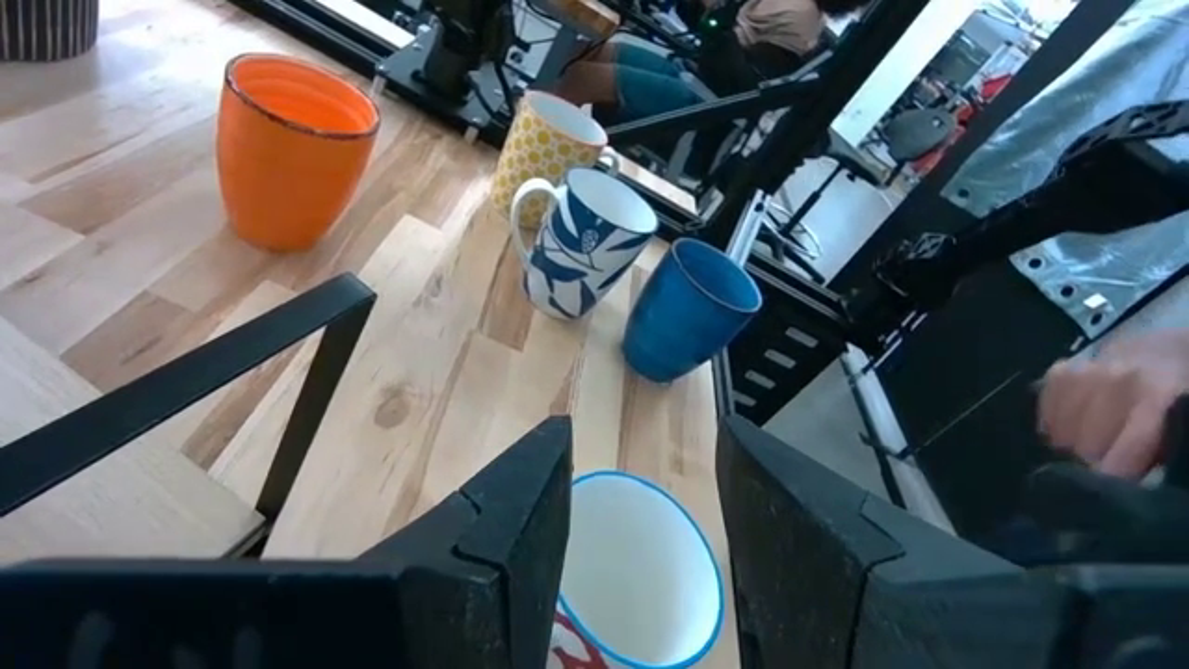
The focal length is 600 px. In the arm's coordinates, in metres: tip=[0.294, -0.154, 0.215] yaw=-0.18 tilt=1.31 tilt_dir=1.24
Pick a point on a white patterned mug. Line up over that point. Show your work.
White patterned mug: pixel (597, 231)
Where the gripper would land: below the image
Gap right in the image ≈ 0.053 m
Gap up in the image ≈ 0.335 m
Image right, in the arm's axes = (cos(yaw), sin(yaw)) = (cos(-0.18), sin(-0.18)) = (0.984, -0.179)
Image up, in the arm's axes = (-sin(yaw), cos(yaw)) = (0.179, 0.984)
Move = gap right × image right + gap up × image up = 0.053 × (0.984, -0.179) + 0.335 × (0.179, 0.984) = (0.112, 0.320) m
Goal = tip + move = (0.294, -0.154) + (0.112, 0.320) = (0.406, 0.166) m
Distance to move = √(0.112² + 0.320²) = 0.339 m
Lined up to begin with (within 0.02 m)? 0.339 ≥ 0.02, so no
